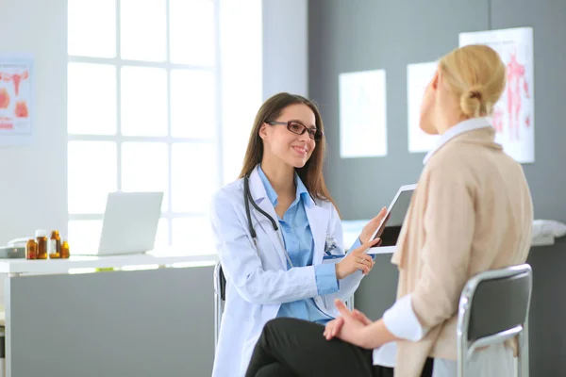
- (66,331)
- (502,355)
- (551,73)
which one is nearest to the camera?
(502,355)

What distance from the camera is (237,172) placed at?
5.57 metres

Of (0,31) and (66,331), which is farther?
(0,31)

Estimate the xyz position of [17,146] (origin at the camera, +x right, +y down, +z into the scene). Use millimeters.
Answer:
(-1612, -255, 4785)

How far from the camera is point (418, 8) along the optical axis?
508cm

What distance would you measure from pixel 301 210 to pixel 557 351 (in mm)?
2537

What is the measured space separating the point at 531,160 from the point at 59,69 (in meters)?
2.91

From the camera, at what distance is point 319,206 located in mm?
2516

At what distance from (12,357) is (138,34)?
9.06ft

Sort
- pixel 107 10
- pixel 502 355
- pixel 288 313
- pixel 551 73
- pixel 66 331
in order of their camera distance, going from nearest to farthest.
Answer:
pixel 502 355 < pixel 288 313 < pixel 66 331 < pixel 551 73 < pixel 107 10

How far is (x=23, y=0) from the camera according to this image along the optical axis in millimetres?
4812

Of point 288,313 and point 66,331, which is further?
point 66,331

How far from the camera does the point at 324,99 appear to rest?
5578mm

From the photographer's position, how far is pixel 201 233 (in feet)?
18.4

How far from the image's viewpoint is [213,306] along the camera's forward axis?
3.72 m

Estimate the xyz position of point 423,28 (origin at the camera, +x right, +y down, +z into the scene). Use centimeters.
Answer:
(90, -102, 505)

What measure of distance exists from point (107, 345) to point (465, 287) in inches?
88.0

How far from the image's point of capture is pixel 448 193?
1.52 metres

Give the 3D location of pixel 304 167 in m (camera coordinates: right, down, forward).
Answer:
(0.07, -0.07, 2.61)

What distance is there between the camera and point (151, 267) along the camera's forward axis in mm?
3646

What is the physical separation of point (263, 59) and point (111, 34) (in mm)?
1056

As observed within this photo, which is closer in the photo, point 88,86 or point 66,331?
point 66,331

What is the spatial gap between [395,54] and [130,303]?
8.54ft
